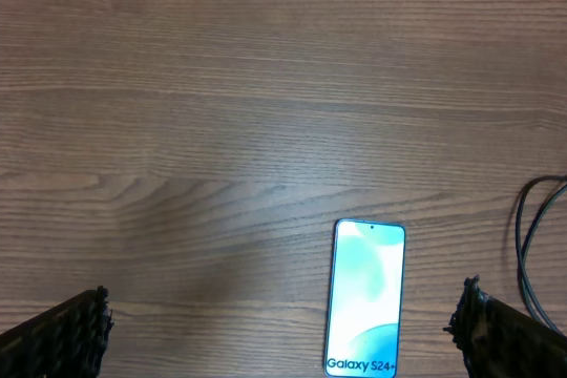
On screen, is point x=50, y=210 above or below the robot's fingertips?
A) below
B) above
B) above
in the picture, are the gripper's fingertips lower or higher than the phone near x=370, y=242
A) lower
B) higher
A) lower
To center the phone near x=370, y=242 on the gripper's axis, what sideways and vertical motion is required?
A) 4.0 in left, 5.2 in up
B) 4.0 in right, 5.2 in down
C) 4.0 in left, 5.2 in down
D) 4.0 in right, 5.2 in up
B) 4.0 in right, 5.2 in down
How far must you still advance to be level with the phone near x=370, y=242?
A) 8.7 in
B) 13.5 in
A) 8.7 in
